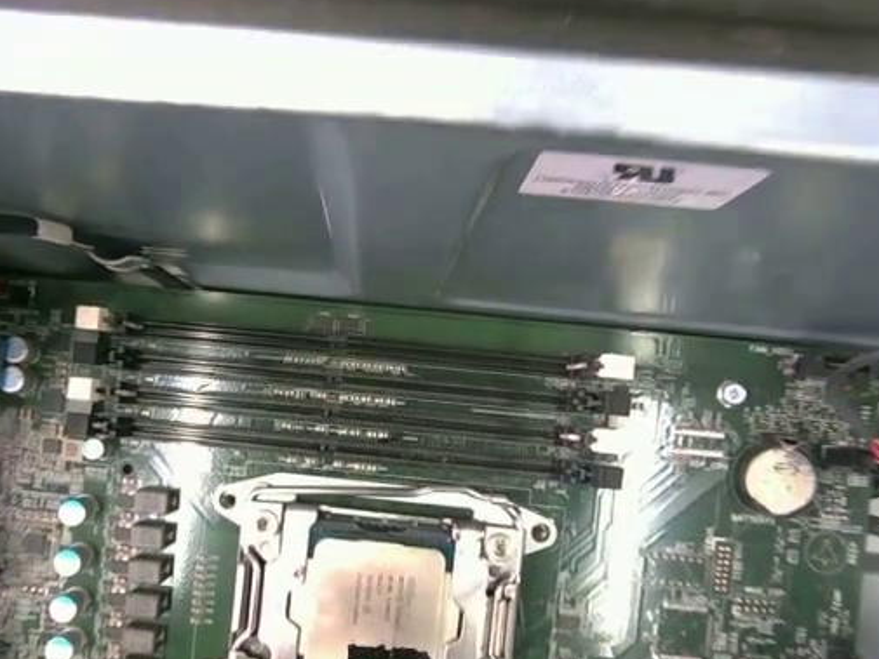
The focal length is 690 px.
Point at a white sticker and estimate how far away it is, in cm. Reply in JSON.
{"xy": [664, 183], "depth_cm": 9.7}
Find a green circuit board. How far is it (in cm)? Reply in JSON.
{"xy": [679, 592], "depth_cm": 20.7}
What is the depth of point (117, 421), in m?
0.208
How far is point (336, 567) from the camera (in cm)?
20.3
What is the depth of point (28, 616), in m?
0.215
